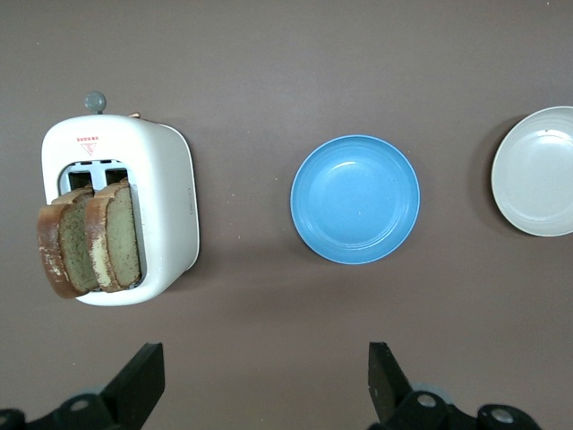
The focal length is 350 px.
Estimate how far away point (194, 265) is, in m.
0.566
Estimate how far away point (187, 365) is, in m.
0.594
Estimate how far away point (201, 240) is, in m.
0.560
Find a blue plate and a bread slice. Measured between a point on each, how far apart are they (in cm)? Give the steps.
Blue plate: at (354, 194), depth ≈ 54.6 cm
Bread slice: at (66, 260), depth ≈ 33.4 cm
Difference in the image plane ≈ 32.9 cm
Depth difference = 54.6 − 33.4 = 21.2 cm
Straight-line distance = √(difference in the image plane² + depth difference²) = √(32.9² + 21.2²) = 39.1 cm
